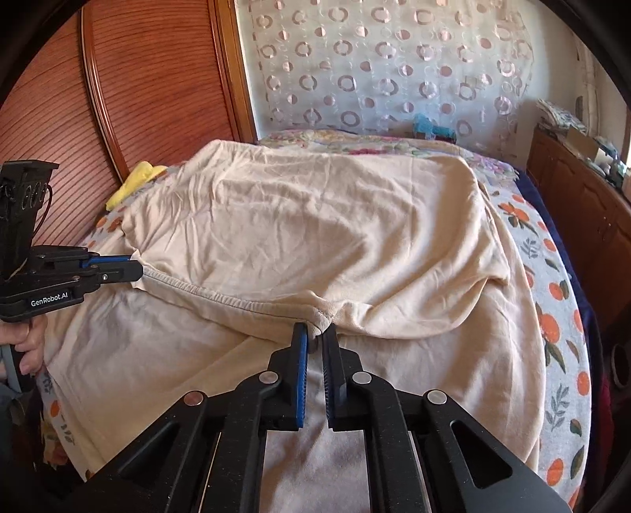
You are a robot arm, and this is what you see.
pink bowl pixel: can't see any pink bowl
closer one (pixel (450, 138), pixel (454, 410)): pixel (454, 410)
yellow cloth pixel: (136, 182)
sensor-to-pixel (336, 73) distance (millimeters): 1472
